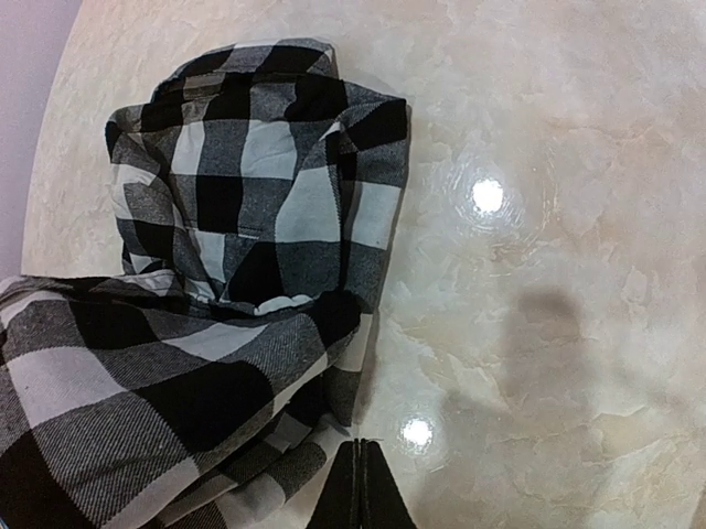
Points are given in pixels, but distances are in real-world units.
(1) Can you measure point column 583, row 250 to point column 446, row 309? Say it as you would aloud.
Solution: seventy-eight millimetres
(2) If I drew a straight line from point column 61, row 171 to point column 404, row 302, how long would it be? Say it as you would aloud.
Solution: four hundred seventy-eight millimetres
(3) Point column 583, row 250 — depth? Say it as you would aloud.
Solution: one hundred sixty-four millimetres
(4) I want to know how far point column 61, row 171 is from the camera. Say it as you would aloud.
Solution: three hundred eighty-five millimetres
